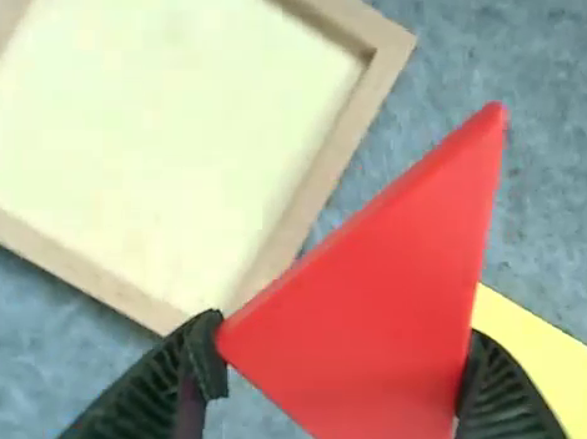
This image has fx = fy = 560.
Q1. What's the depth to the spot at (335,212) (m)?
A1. 0.189m.

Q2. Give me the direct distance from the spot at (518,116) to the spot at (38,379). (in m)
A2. 0.182m.

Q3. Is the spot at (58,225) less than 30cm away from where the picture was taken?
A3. Yes.

